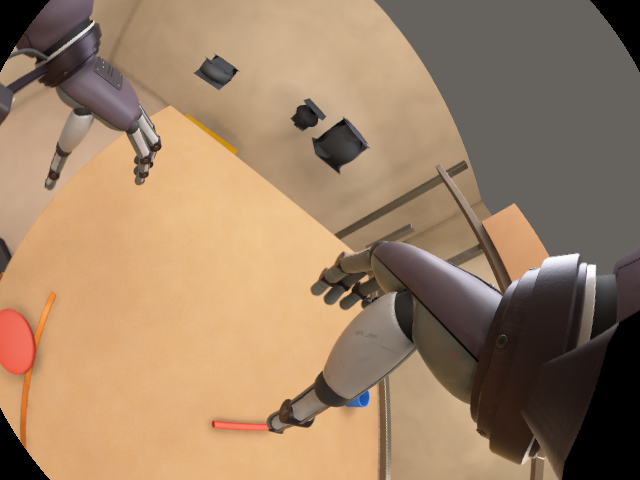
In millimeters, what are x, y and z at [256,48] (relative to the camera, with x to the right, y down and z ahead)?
(-447, -1347, 1067)

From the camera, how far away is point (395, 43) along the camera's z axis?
100.8 centimetres

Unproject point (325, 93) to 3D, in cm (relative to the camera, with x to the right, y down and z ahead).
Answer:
(4.0, -107.6, 135.0)

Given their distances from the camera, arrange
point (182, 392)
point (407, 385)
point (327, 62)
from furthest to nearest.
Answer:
point (407, 385), point (327, 62), point (182, 392)

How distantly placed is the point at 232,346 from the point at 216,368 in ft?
0.205

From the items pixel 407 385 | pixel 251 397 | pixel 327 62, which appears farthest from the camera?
pixel 407 385

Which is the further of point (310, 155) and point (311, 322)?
point (310, 155)

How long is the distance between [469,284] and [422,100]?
182.1 cm

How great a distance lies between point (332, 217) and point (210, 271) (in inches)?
75.39

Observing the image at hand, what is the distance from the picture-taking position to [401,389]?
1.583m

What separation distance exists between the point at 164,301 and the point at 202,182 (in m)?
0.331

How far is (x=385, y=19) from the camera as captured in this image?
87.5 cm

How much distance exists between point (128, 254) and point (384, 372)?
0.448m

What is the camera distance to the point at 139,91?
3.533 feet

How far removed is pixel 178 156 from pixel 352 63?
4.480ft

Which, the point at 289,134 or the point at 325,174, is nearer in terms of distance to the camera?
the point at 289,134

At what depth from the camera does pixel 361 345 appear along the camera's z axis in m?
0.077

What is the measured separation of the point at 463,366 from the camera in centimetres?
4.5

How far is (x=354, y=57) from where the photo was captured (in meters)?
1.127

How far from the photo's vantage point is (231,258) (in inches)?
19.55

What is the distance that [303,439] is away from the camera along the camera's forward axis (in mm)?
376

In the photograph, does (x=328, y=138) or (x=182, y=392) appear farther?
(x=328, y=138)

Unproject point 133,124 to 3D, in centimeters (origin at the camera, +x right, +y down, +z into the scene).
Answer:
(-18.0, -11.1, 13.4)
